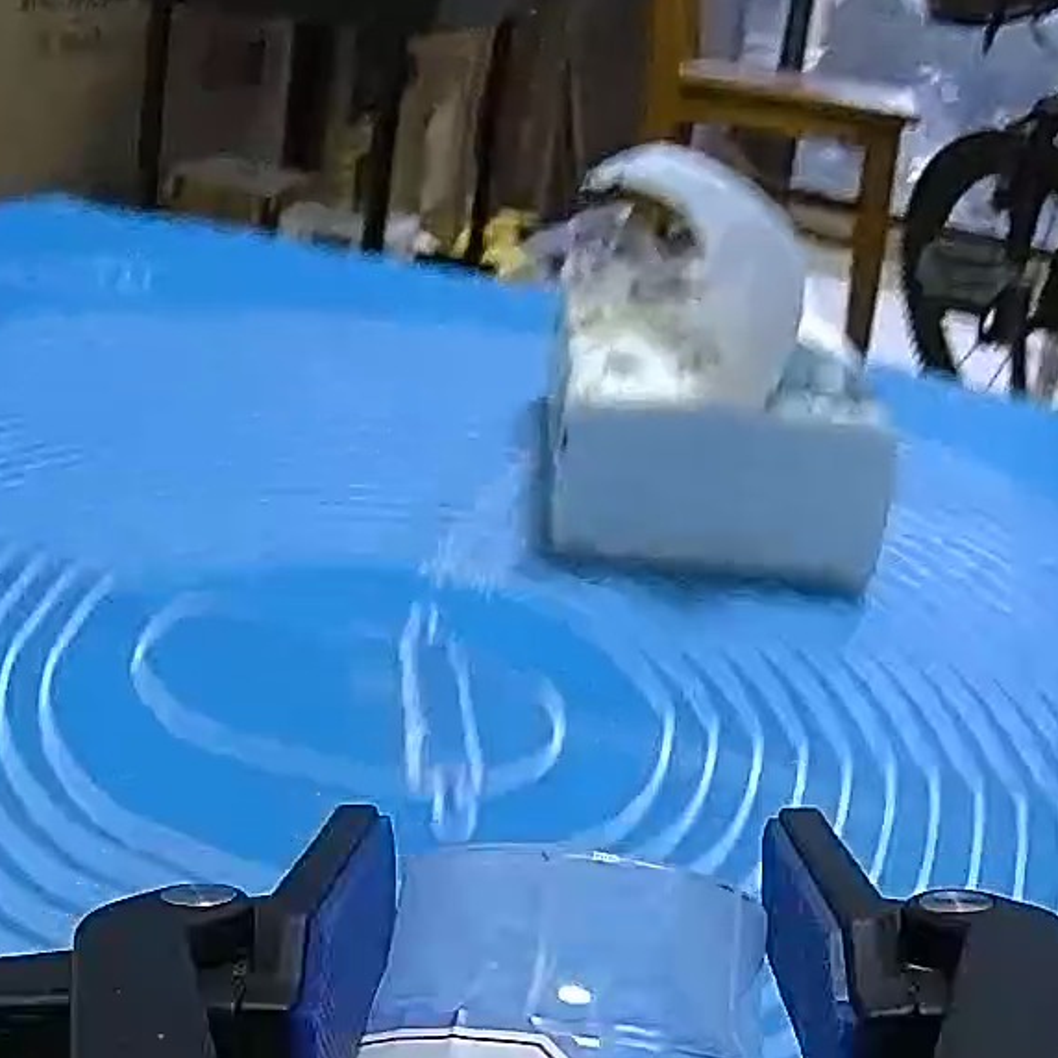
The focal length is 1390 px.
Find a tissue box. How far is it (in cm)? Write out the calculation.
Location: (787, 491)
Edges: (547, 435), (894, 478)
Size in the image = sqrt((894 - 547)**2 + (478 - 435)**2) = 350 px
Real size ~ 9.1 cm
Depth = focal length * real size / size in the image = 1390 * 9.1 / 350 = 36.1 cm
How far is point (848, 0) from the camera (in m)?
2.834
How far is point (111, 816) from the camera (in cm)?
24.0
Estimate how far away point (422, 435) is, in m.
0.431
